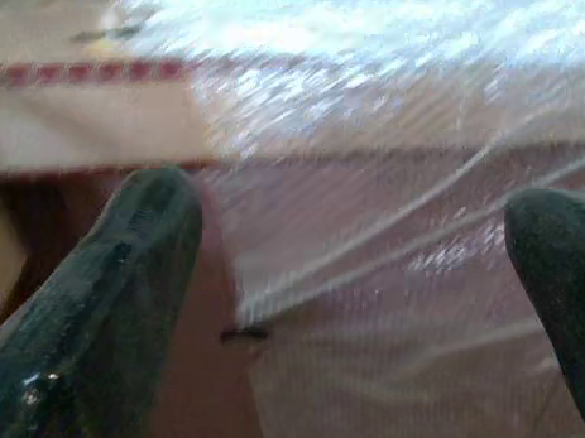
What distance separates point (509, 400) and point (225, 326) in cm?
42.0

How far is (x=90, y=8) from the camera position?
16.82 inches

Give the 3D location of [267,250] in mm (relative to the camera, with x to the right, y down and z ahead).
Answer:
(-20, 25, 423)

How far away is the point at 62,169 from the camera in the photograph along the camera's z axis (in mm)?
382

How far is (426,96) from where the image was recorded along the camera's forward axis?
0.34 m

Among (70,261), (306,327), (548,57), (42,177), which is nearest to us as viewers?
(70,261)

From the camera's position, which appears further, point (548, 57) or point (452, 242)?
point (452, 242)

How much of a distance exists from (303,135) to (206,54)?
0.08 metres

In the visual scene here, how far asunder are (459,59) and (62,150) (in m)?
0.28

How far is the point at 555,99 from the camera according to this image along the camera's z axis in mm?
344

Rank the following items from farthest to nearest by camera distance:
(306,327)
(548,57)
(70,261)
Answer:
(306,327) → (548,57) → (70,261)

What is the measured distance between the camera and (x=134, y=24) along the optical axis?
36.8 centimetres

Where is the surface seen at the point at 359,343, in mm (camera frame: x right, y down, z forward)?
(69, 127, 530)

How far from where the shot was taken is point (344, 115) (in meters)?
0.34

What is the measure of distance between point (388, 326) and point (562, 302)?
44.2cm

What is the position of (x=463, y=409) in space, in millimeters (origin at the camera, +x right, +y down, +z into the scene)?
(223, 249, 672)

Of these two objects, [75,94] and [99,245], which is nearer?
[99,245]

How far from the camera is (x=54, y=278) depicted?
0.07m

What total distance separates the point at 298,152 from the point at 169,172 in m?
0.26

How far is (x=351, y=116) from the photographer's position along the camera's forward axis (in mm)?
343

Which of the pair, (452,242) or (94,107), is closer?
(94,107)

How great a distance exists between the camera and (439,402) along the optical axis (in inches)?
25.31

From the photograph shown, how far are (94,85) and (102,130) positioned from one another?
3.3 cm
